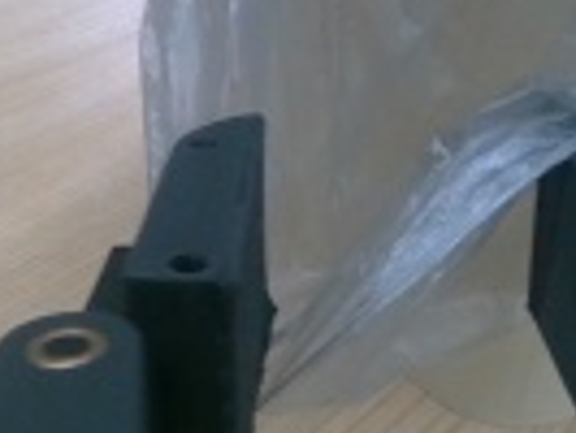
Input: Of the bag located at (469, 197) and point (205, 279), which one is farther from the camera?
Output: The bag located at (469, 197)
